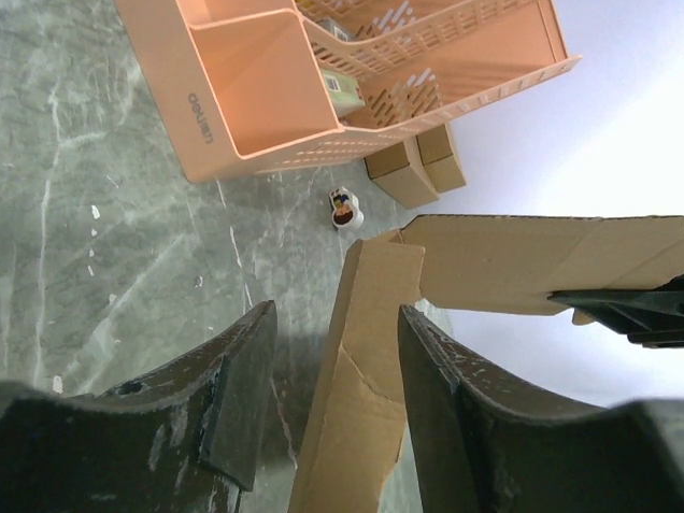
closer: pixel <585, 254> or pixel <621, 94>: Pixel <585, 254>
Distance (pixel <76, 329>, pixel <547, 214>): 0.804 metres
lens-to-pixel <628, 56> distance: 0.731 metres
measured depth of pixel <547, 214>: 0.795 metres
